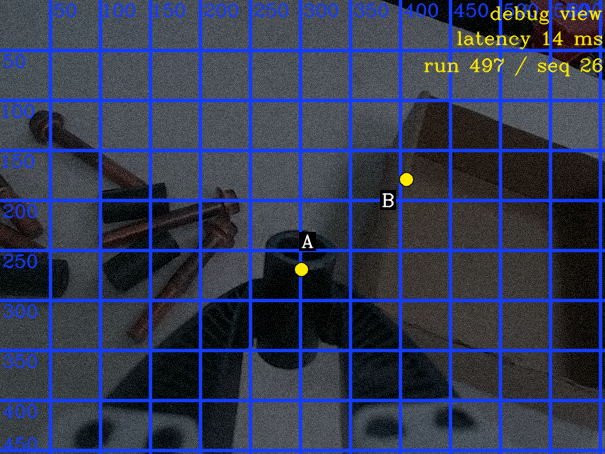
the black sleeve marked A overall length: 4.2 cm.
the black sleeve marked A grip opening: 2.3 cm.
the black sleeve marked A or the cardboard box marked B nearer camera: The black sleeve.
